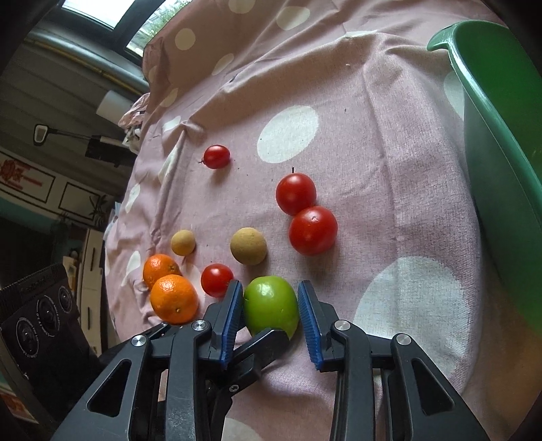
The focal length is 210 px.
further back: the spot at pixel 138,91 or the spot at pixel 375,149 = spot at pixel 138,91
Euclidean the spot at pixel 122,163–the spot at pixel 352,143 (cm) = 145.5
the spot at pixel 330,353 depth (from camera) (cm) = 6.7
